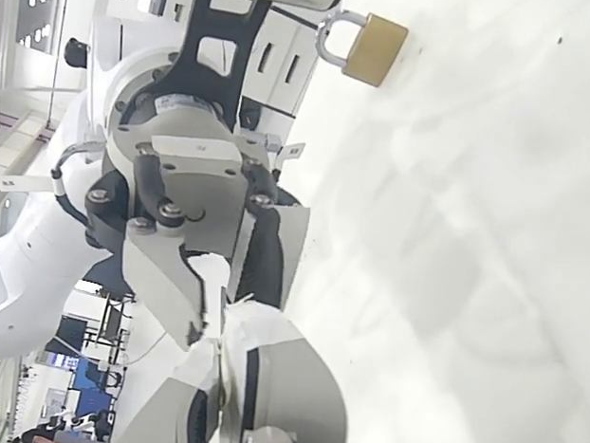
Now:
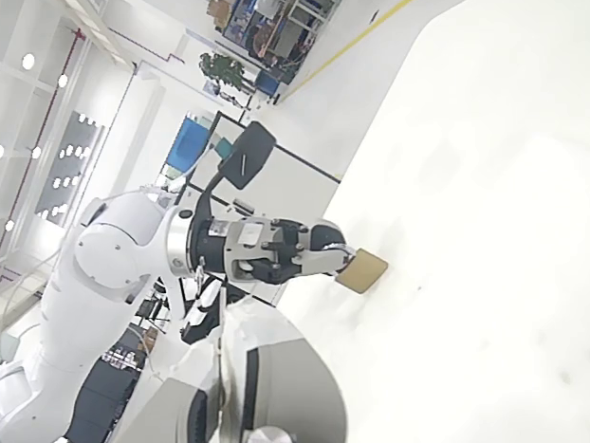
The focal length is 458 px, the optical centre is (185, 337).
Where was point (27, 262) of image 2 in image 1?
[22, 102]
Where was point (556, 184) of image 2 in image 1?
out of view
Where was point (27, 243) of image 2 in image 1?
[16, 79]
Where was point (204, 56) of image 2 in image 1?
out of view
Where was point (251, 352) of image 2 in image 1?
moved
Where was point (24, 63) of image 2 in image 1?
out of view
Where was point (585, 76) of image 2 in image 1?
out of view
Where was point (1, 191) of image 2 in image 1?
out of view
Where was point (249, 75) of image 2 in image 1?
out of view
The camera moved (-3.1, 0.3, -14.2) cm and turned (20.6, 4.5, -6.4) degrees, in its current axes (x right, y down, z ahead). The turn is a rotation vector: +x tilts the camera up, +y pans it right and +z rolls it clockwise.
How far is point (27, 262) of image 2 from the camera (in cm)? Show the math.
Match in image 1: (22, 102)
Lens distortion: small
Corrected for the turn = (22, 102) rotated by (-20.6, -4.5, 6.4) degrees = (18, 264)
Disparity in x = 18 − 27 = -9 px, too small to triangulate
Depth ≈ 661.1 cm
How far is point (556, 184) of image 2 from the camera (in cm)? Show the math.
Match in image 1: out of view, so can't triangulate
Depth ≈ 28.6 cm
